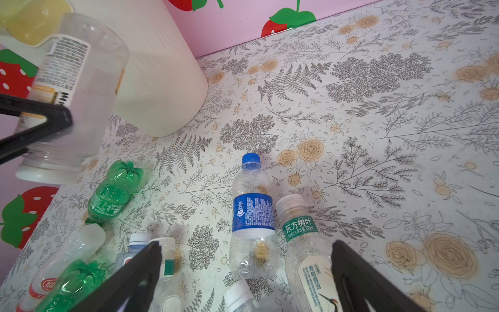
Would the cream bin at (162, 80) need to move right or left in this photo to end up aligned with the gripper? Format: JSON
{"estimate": "right"}
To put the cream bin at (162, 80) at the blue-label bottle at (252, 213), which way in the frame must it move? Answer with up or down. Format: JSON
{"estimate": "down"}
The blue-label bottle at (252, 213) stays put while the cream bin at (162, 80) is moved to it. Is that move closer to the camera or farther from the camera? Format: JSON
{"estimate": "closer"}
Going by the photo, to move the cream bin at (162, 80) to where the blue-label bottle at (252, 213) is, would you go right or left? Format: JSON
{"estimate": "right"}
